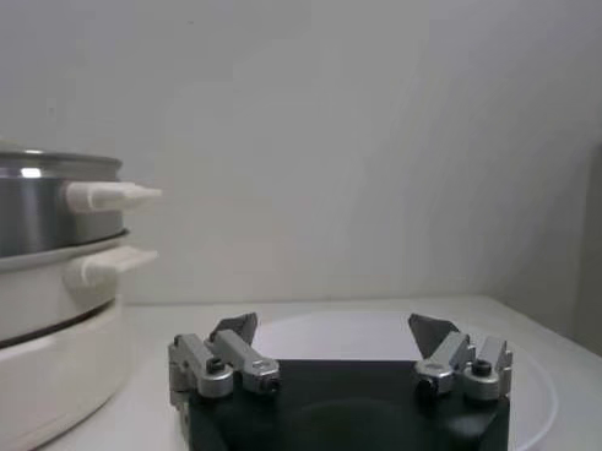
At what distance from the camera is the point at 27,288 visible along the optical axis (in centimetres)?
28.7

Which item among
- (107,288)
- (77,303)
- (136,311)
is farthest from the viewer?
(136,311)

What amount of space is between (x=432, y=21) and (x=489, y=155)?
23.8 centimetres

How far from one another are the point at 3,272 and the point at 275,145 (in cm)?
44.8

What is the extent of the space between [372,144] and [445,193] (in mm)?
151

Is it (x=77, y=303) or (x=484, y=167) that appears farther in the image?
(x=484, y=167)

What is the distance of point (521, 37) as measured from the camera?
25.91 inches

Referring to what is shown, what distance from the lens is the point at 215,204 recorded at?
669mm

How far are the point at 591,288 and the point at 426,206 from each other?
1.147 feet

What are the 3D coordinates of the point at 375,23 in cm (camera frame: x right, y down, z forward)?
(12.0, -32.2, 64.7)

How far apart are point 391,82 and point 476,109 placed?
0.493 feet

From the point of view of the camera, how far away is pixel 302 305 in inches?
26.14

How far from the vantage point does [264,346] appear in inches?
17.96

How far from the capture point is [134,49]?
64.2 cm

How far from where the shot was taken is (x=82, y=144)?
2.149ft

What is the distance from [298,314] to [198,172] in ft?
0.912

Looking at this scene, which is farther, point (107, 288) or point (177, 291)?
point (177, 291)

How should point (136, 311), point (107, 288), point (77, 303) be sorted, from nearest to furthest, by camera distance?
1. point (77, 303)
2. point (107, 288)
3. point (136, 311)

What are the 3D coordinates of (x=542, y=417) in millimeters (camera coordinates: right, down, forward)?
(171, 136, 279)

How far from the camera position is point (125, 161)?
65.9 centimetres

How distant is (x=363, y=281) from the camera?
0.692 metres

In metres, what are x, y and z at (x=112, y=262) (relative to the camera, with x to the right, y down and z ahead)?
(-0.150, 0.030, 0.327)
